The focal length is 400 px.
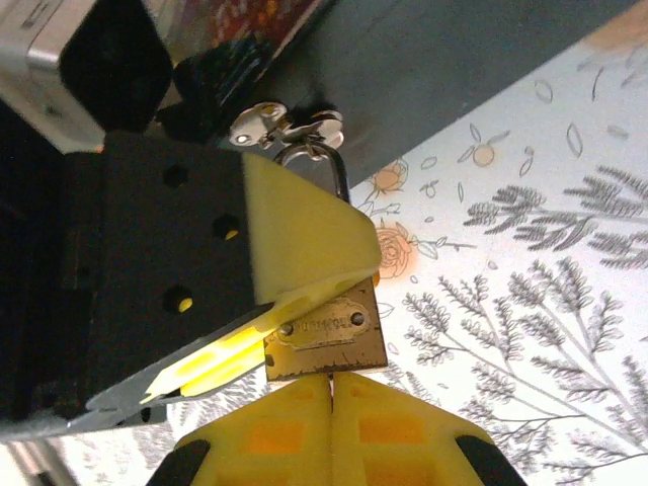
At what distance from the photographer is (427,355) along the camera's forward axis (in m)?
0.188

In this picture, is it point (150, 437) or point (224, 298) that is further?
point (150, 437)

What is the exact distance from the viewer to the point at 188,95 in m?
0.142

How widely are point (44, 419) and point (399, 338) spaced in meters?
0.153

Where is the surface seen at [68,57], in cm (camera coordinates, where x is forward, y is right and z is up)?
(10.1, -6.7, 4.8)

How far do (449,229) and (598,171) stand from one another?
0.204 feet

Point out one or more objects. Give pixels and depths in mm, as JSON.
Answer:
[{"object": "key", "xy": [256, 124], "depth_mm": 127}, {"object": "small brass padlock", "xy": [326, 339], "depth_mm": 94}]

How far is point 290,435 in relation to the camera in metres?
0.069

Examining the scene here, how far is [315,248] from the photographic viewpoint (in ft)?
0.282

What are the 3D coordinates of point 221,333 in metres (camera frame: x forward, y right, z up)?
(0.076, -0.020, -0.018)

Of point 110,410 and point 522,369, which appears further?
point 522,369

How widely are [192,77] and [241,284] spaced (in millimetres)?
98

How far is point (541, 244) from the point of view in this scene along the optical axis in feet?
0.527

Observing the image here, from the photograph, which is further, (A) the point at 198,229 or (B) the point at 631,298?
(B) the point at 631,298

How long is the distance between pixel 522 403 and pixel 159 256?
155 mm

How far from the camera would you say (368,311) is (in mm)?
97

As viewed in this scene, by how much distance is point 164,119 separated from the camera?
6.00 inches

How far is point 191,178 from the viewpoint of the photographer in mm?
87
